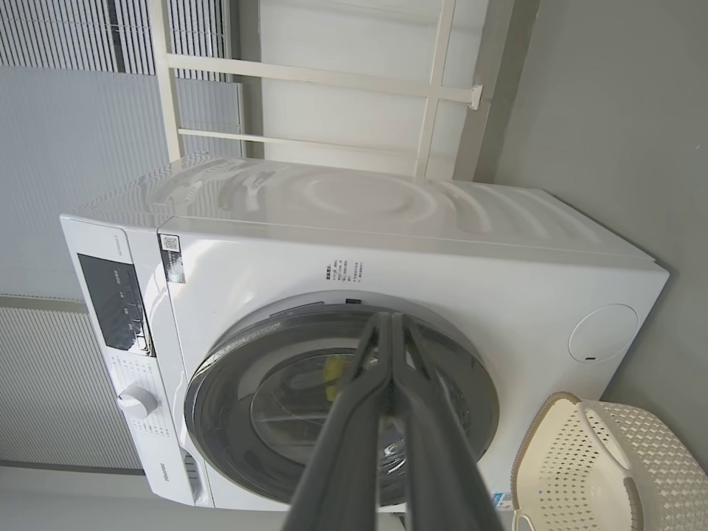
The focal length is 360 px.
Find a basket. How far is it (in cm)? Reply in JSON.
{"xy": [622, 462], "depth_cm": 39.4}
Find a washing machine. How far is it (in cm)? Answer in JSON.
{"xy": [245, 257], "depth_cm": 42.1}
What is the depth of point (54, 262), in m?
1.28
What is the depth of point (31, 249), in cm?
125.6
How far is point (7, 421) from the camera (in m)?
1.60
